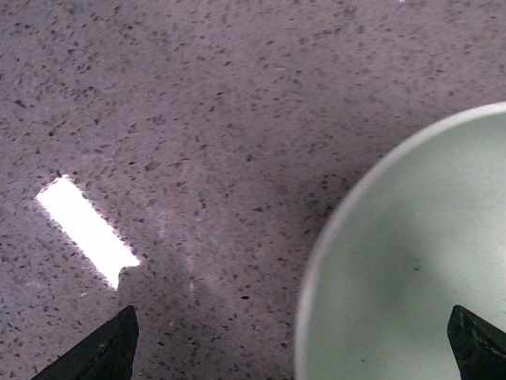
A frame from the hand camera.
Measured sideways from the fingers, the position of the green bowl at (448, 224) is 6.5 cm to the right.
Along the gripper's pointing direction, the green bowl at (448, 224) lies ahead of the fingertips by 4.9 cm.
